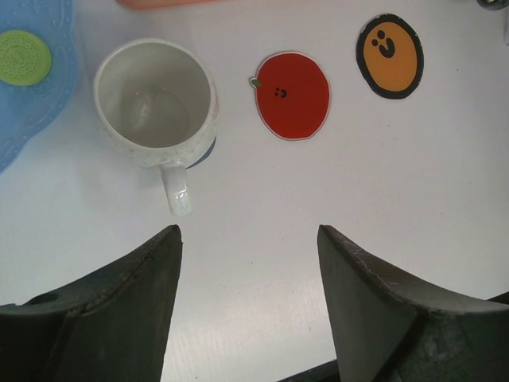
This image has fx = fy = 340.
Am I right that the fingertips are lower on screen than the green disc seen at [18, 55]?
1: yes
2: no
1
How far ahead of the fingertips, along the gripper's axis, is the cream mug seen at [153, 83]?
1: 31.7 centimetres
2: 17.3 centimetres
2
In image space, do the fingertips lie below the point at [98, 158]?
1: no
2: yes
2
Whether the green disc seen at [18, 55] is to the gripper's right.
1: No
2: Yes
1
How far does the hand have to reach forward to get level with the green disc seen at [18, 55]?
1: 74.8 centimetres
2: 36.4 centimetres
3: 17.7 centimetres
3
